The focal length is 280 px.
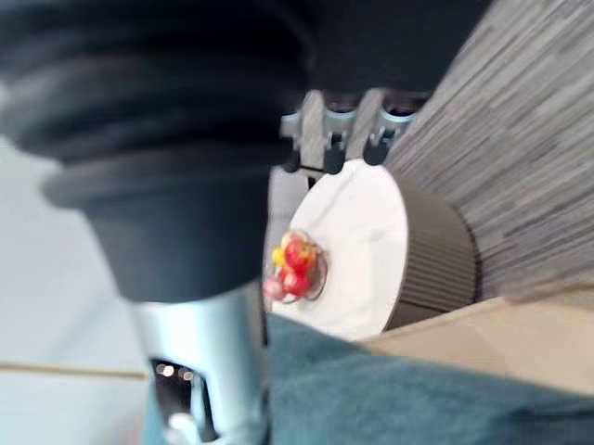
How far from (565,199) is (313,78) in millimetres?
757

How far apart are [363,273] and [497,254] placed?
325mm

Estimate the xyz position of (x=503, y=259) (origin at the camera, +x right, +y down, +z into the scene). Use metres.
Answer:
(0.497, 0.063, 0.651)

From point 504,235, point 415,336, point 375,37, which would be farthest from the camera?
point 504,235

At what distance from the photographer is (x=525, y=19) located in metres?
0.771

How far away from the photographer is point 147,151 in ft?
0.144

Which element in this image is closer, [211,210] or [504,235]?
[211,210]

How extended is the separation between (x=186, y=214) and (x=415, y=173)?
107.3 cm

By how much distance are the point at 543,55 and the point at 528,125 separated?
0.648ft

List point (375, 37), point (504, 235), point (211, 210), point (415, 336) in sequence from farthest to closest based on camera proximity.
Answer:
1. point (504, 235)
2. point (415, 336)
3. point (375, 37)
4. point (211, 210)

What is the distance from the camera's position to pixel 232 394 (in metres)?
0.059

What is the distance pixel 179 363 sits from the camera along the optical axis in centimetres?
6.1

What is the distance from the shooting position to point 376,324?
1.878 ft

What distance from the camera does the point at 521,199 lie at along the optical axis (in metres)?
0.655

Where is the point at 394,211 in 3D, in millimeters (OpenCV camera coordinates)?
(237, -46, 631)

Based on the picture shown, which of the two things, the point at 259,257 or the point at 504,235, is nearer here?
the point at 259,257

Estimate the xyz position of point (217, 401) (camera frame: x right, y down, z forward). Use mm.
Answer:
(-16, 37, 61)

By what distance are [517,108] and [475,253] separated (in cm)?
39.5

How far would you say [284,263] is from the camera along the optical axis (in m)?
0.796

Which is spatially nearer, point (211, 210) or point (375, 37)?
point (211, 210)

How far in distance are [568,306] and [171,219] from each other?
0.764ft

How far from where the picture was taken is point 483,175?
759 millimetres

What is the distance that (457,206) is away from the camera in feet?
2.638
